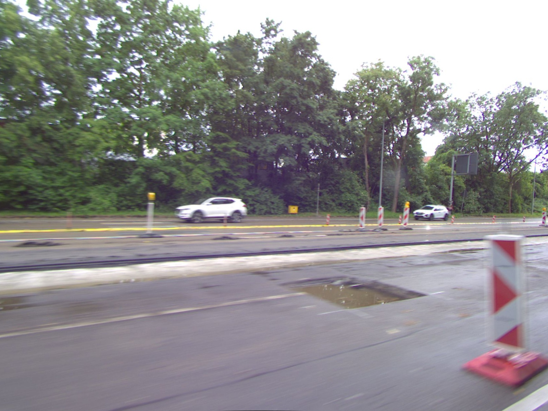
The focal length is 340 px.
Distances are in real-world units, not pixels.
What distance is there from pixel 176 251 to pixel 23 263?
3.33m

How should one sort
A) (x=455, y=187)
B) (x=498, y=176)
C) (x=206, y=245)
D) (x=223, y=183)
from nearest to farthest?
(x=206, y=245), (x=223, y=183), (x=455, y=187), (x=498, y=176)

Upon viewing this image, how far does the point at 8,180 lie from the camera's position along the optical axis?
19893 millimetres

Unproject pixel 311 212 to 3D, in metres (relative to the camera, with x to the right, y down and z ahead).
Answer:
(3.34, 0.65, 30.40)

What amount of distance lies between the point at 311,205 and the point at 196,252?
79.9 feet

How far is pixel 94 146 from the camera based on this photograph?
74.9 ft

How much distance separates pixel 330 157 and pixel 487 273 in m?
39.0

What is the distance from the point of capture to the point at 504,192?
54.7m

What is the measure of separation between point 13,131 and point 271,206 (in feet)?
60.5

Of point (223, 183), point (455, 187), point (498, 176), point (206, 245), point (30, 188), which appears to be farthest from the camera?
point (498, 176)

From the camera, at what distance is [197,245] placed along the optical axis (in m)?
10.3

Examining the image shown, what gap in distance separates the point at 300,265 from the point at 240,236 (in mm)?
4868

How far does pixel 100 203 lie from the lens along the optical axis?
21.4 m

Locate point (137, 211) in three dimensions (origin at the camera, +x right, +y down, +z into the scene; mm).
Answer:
(-9142, 371, 22204)

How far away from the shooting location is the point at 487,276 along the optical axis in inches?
138

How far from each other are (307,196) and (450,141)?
3136 centimetres

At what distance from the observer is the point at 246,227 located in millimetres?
17286

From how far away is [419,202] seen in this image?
40.4 metres

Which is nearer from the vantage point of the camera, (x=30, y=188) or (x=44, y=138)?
(x=30, y=188)

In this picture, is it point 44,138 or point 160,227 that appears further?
point 44,138

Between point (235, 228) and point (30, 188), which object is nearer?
point (235, 228)

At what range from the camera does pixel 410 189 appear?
4131 cm

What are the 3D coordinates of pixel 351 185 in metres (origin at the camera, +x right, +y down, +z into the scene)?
(7.79, -1.90, 34.18)
